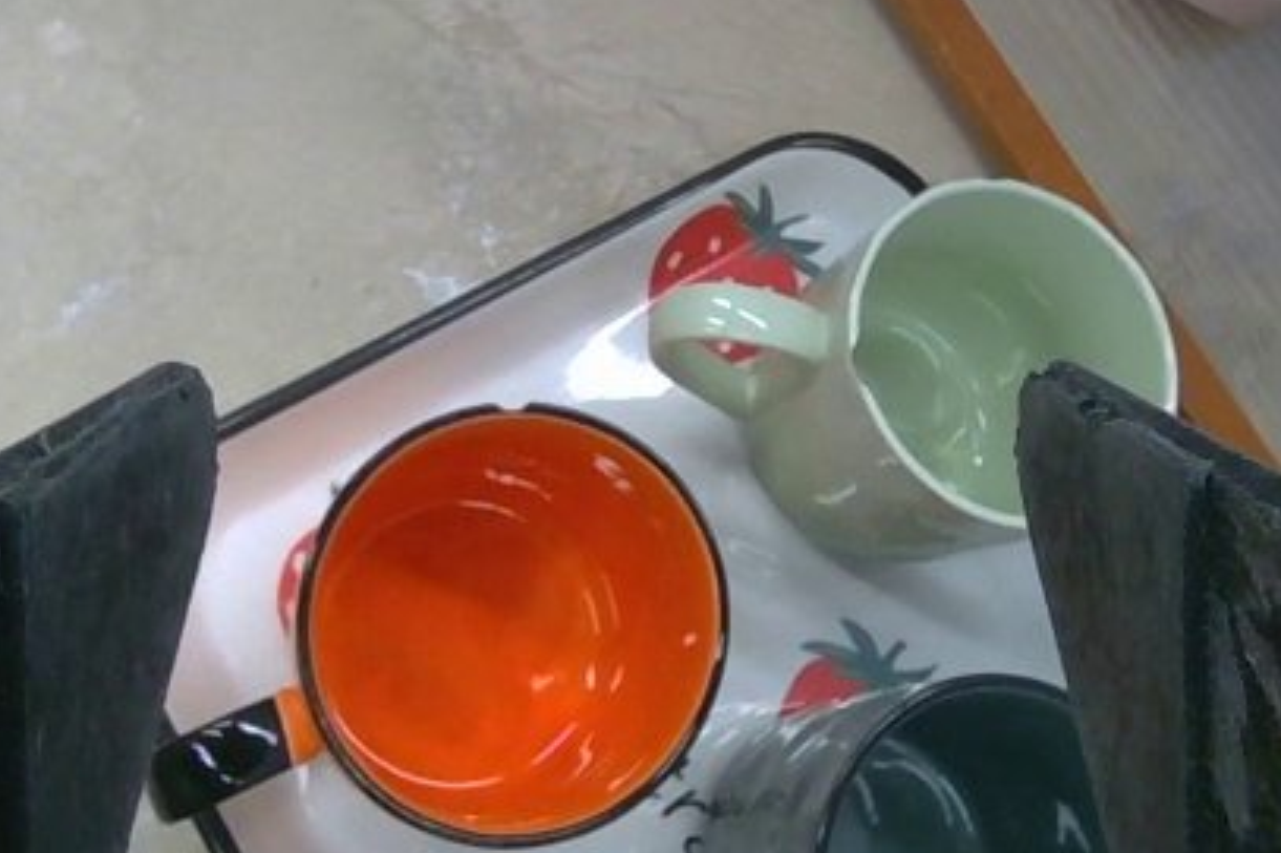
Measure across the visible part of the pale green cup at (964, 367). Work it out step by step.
True span ≈ 11.3 cm
Opposite edges: (753, 449), (1158, 292)
Span in the image = √((1158 − 753)² + (449 − 292)²) = 434 px
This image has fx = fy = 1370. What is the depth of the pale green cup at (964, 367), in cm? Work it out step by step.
Depth = focal length × true span ÷ span in the image = 1370 × 11.3 ÷ 434 = 35.7 cm
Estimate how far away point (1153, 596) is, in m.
0.111
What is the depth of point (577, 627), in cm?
35.2
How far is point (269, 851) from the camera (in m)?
0.325
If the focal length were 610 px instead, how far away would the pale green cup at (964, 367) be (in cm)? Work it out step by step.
Depth = focal length × true span ÷ span in the image = 610 × 11.3 ÷ 434 = 15.9 cm
